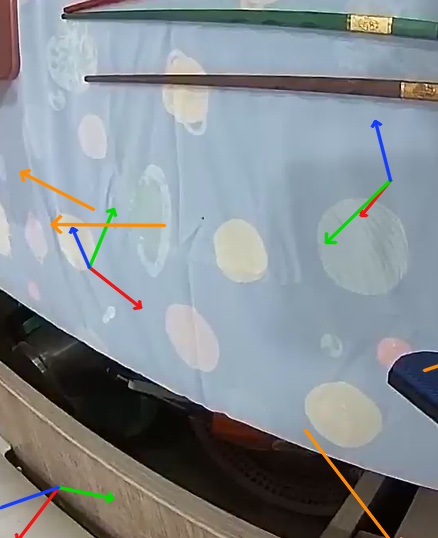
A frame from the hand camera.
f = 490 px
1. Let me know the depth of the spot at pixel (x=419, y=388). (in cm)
9.9
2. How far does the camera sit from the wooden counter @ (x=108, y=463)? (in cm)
33.2
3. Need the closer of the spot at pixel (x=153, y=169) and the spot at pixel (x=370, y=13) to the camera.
spot at pixel (x=370, y=13)
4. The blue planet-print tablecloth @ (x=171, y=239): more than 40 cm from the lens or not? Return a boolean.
False
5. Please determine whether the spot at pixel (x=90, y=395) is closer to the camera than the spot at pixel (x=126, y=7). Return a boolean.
False
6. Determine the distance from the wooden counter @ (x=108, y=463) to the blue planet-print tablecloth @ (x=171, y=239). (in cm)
17.2
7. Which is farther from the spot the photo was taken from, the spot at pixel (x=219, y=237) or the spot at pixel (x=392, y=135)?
spot at pixel (x=219, y=237)
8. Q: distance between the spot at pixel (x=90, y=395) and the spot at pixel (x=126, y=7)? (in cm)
56.6
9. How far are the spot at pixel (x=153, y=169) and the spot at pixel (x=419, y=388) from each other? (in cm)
21.9
